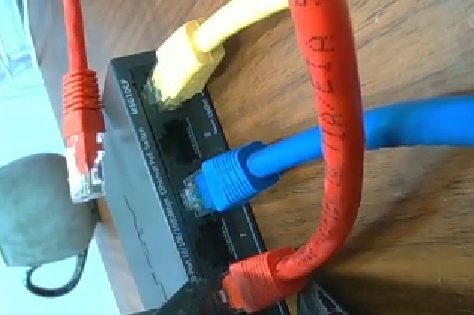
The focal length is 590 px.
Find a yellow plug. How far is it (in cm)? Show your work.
Location: (183, 69)
Edges: (162, 45), (203, 86)
Size in pixels = √((203 - 162)² + (86 - 45)²) = 58 px
Physical size ≈ 1.4 cm
Depth = focal length × physical size / size in pixels = 590 × 1.4 / 58 = 14.2 cm
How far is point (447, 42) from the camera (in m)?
0.082
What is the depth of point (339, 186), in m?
0.089
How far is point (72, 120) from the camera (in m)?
0.187
